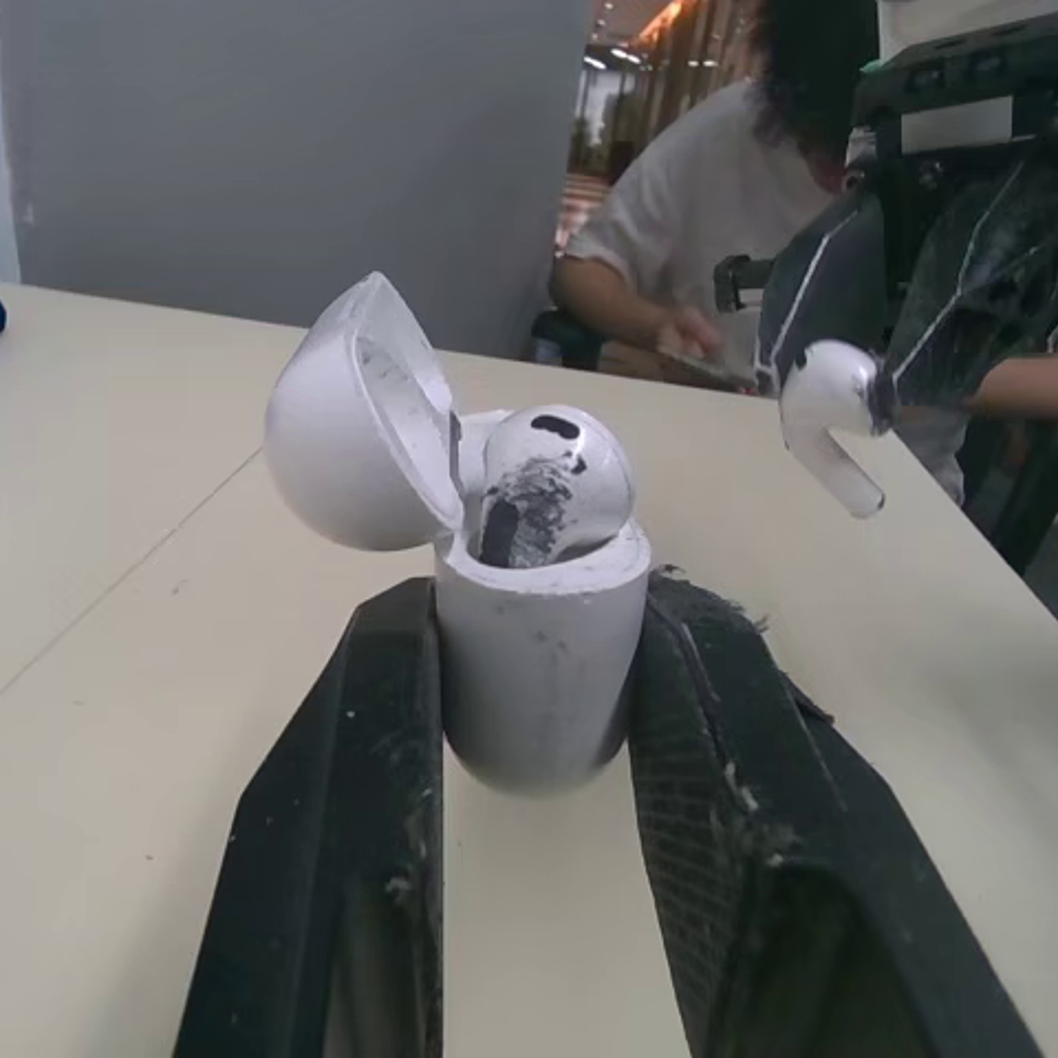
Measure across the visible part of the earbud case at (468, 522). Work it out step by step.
True size: about 5.0 cm
Edges: (325, 311), (618, 744)
Size in the image = sqrt((618 - 325)^2 + (744 - 311)^2) = 523 px
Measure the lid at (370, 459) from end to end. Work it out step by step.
True size: about 2.2 cm
Edges: (319, 319), (402, 547)
Size in the image = sqrt((402 - 319)^2 + (547 - 319)^2) = 243 px
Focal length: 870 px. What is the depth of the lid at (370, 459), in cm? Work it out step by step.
Depth = focal length * true size / size in the image = 870 * 2.2 / 243 = 7.9 cm
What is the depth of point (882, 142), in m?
0.17
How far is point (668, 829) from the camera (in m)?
0.07
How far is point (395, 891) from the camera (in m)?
0.06
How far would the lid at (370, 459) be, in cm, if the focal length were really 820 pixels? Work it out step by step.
Depth = focal length * true size / size in the image = 820 * 2.2 / 243 = 7.4 cm
